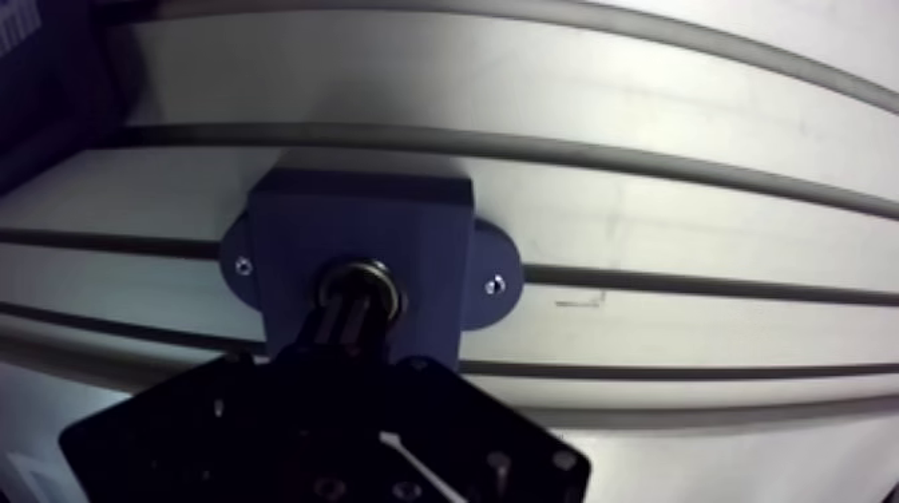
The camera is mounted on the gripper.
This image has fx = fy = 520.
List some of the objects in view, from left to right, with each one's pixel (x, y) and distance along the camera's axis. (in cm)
- dark blue box: [59, 96]; 15.6 cm
- metal ring: [376, 269]; 16.9 cm

